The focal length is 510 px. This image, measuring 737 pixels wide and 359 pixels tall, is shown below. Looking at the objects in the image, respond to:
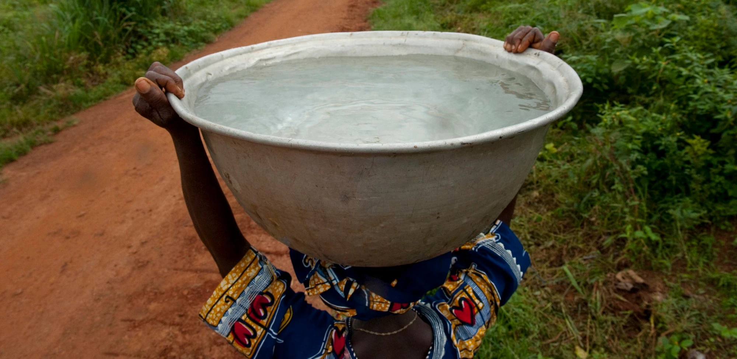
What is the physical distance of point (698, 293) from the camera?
2.29 m

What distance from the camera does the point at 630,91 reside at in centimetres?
319

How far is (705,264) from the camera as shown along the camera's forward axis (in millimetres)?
2404

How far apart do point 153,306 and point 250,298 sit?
1.59 metres

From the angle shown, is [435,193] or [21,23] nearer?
[435,193]

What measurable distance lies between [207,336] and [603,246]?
2.01 metres

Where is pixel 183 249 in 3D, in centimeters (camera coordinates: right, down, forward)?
(-110, 42, 302)

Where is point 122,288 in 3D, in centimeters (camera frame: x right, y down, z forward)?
(-134, 59, 274)

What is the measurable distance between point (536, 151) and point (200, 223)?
0.80 m

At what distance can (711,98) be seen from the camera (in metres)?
2.63

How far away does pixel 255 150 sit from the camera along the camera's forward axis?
767 mm

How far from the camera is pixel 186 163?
1.10m

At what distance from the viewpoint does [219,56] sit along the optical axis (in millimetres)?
1240

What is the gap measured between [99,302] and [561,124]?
120 inches

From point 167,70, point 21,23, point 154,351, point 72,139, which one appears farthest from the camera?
point 21,23

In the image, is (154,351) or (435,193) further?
(154,351)

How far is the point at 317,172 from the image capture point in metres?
0.75

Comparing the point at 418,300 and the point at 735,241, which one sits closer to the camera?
the point at 418,300

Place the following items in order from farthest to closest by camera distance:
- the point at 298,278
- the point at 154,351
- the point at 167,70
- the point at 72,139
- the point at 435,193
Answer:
the point at 72,139 > the point at 154,351 > the point at 298,278 > the point at 167,70 > the point at 435,193

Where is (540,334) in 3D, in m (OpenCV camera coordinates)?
(0.76, 0.69, 2.24)

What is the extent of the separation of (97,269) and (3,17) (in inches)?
212

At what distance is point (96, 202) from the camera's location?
3.50 m

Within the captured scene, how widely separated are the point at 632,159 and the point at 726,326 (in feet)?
2.95
